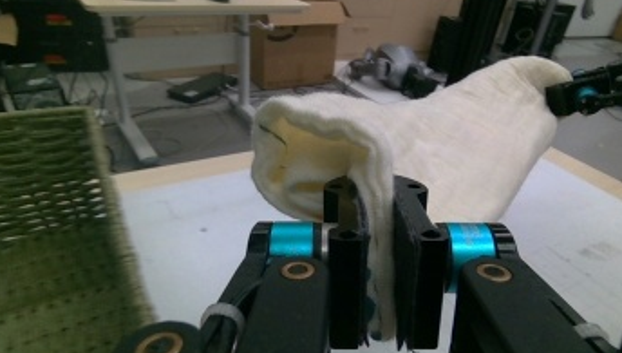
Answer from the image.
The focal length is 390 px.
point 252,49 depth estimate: 249 cm.
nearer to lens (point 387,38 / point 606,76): Point 606,76.
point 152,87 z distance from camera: 241 cm.
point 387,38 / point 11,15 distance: 249 cm.
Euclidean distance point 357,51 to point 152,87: 158 cm.
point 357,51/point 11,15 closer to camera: Point 11,15.
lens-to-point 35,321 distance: 28 cm.
